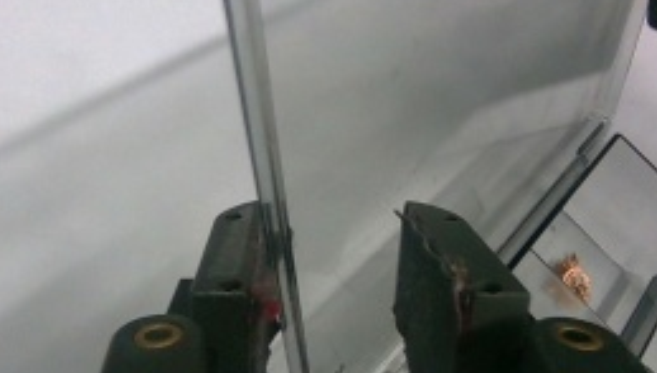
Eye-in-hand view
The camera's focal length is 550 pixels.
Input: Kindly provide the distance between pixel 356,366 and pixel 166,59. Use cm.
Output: 15.3
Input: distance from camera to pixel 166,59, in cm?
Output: 22.1
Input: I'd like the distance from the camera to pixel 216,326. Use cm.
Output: 7.3
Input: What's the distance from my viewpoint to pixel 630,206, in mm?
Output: 246
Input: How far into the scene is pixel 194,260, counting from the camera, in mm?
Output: 182
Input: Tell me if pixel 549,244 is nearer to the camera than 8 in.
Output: no
